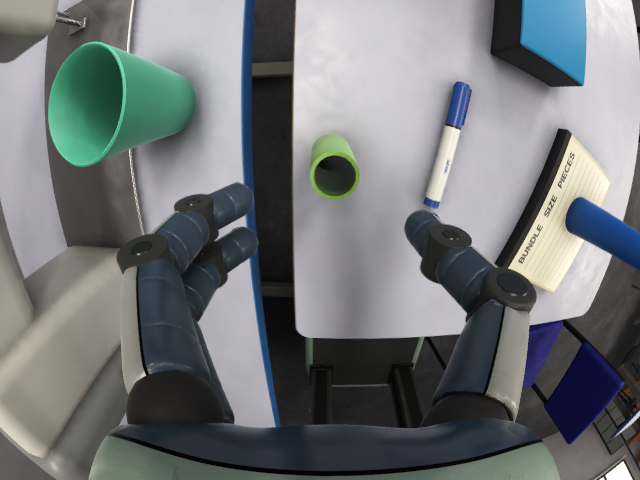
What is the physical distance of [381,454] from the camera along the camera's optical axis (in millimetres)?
27

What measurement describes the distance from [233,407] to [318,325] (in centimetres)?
28.5

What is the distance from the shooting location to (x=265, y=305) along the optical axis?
1.280m

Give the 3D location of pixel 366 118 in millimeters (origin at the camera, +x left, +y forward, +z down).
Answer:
(-46, 254, -120)

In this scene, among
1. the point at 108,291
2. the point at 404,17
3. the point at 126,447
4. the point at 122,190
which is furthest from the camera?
the point at 122,190

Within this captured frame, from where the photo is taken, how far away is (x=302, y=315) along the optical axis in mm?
351

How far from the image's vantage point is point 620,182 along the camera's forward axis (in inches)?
10.03

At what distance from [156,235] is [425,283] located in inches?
12.42

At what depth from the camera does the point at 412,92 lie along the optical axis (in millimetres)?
240

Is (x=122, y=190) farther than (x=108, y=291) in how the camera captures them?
Yes

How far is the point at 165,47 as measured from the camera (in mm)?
219

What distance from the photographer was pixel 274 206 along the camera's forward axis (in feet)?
3.554

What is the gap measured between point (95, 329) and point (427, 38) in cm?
46.5

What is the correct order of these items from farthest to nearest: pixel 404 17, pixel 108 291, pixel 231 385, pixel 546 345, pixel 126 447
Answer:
pixel 546 345
pixel 231 385
pixel 108 291
pixel 404 17
pixel 126 447

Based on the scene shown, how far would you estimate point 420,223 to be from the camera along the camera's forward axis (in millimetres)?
115

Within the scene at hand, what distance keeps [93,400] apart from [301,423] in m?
1.941

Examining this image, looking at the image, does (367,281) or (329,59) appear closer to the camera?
(329,59)

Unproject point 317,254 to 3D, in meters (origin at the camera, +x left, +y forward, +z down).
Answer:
(0.003, 0.314, 0.016)

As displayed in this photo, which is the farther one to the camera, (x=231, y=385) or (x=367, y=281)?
(x=231, y=385)

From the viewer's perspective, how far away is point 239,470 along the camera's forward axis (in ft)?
0.080

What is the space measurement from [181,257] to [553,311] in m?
0.539

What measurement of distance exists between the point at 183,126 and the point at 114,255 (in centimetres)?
17.9

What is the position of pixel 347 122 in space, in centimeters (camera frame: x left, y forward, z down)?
(-2.7, 25.6, -11.5)
